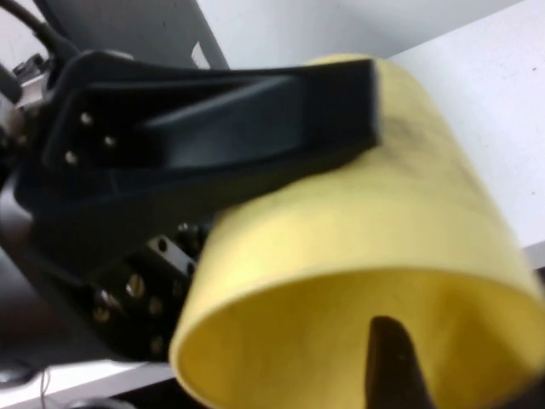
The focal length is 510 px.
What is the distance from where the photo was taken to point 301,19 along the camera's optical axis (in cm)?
85.3

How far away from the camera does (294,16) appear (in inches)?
33.48

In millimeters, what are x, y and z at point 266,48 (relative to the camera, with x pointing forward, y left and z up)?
(886, 0, 279)

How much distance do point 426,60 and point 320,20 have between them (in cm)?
18.3

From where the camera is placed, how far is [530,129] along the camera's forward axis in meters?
0.59

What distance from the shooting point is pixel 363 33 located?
0.86 m

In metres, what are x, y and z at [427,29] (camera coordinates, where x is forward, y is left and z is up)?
(0.853, -0.266, 0.299)

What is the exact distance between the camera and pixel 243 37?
0.88 m

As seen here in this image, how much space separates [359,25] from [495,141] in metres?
0.36

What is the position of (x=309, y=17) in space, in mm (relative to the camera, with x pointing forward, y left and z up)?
(850, -72, 319)

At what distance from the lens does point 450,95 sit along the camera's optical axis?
0.71 meters

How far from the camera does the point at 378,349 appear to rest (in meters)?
0.10

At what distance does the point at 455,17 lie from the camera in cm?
83.9

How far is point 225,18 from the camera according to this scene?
860 mm

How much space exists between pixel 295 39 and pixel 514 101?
1.248ft
